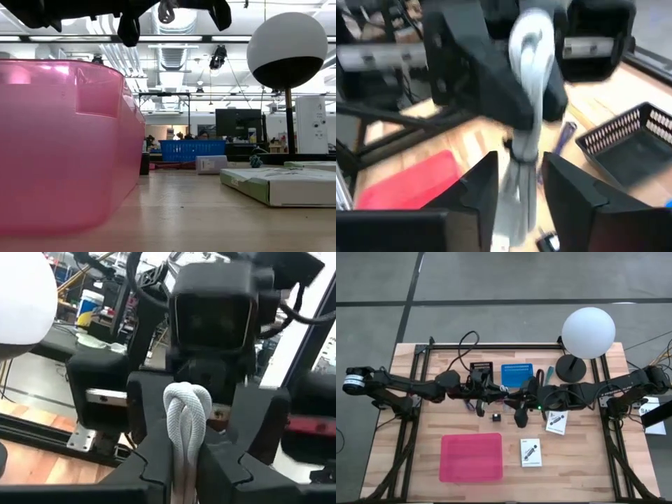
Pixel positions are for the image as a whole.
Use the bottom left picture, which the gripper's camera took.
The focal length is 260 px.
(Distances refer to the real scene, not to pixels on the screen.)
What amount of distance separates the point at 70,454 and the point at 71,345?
0.496 metres

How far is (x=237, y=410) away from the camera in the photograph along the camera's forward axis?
138mm

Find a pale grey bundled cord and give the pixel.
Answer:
(187, 412)

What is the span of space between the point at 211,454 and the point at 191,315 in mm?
101

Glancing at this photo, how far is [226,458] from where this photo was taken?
7.1 cm

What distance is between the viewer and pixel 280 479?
0.200ft

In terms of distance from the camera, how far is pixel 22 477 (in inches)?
17.75

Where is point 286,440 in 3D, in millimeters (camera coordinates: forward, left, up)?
(176, -81, -42)

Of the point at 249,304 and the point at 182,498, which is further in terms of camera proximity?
the point at 249,304

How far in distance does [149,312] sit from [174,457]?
0.458 metres

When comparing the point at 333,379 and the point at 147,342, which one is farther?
the point at 147,342

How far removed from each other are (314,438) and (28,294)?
0.376 metres

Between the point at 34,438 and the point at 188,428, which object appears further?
the point at 34,438

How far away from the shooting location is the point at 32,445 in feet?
1.780

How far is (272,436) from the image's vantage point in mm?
142

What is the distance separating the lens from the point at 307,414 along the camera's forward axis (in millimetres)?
162

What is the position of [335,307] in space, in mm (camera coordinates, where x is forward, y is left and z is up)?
(522, -331, 138)

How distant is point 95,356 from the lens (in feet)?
0.576
